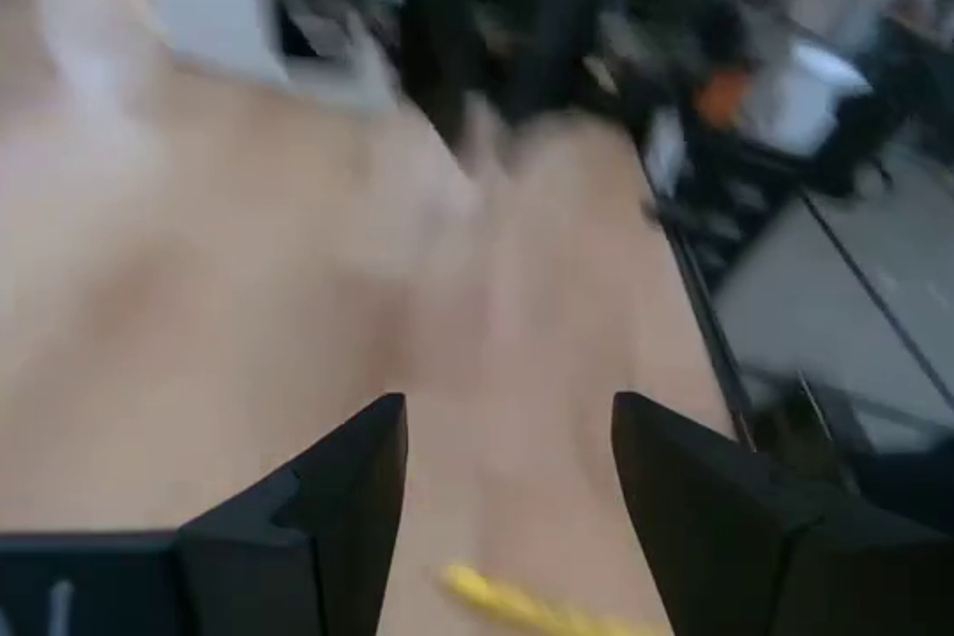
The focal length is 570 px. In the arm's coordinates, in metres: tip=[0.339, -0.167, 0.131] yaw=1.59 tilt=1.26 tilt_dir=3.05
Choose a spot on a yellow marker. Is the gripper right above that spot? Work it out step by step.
Yellow marker: at (460, 576)
Where the gripper would land: below the picture
Gap right in the picture ~ 0.033 m
Gap up in the picture ~ 0.037 m
Picture right, in the arm's axes = (cos(yaw), sin(yaw)) = (cos(1.59), sin(1.59)) = (-0.019, 1.000)
Picture up, in the arm's axes = (-sin(yaw), cos(yaw)) = (-1.000, -0.019)
Move = gap right * picture right + gap up * picture up = 0.033 * (-0.019, 1.000) + 0.037 * (-1.000, -0.019) = (-0.038, 0.032) m
Target = tip + move = (0.339, -0.167) + (-0.038, 0.032) = (0.301, -0.135) m
Distance to move = sqrt((-0.038)**2 + 0.032**2) = 0.050 m
Lined up (within 0.02 m)? 0.050 >= 0.02, so no
